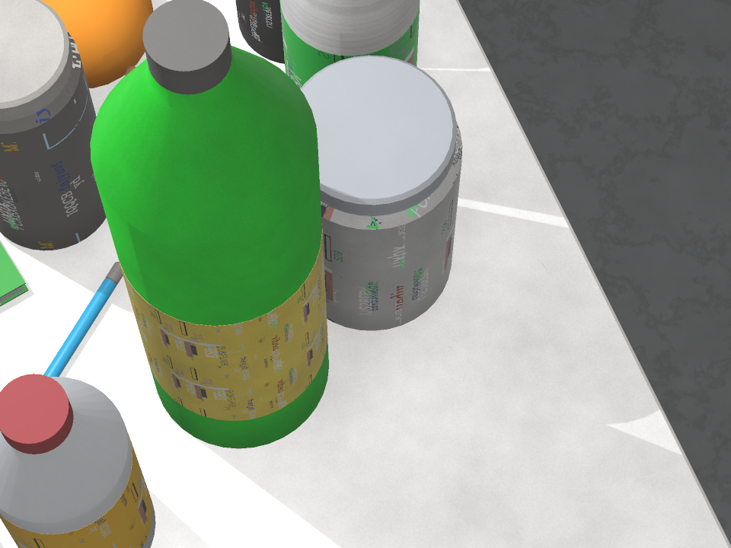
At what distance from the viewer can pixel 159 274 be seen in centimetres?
72.4

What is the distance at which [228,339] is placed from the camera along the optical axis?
2.540ft

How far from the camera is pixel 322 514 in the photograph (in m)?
0.887

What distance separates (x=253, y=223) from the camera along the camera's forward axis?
689 mm

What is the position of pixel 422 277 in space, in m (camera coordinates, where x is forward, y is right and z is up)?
(0.881, 0.027, -0.002)

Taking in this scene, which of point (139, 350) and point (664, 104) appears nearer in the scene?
point (139, 350)

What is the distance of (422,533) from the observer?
2.896ft

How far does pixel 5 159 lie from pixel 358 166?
0.557ft

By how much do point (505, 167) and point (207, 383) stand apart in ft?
0.755

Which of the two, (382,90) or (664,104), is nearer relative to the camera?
(382,90)

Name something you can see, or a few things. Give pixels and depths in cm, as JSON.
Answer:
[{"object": "jar", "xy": [384, 189], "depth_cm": 80.1}]

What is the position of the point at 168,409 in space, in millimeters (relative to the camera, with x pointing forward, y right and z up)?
(897, -96, -66)

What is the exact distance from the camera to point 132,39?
94.5 cm

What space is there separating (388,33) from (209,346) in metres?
0.175

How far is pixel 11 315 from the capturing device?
36.63 inches

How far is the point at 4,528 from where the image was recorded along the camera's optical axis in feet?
2.900

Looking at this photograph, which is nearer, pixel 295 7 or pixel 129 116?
pixel 129 116

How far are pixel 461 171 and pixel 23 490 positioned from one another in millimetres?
316
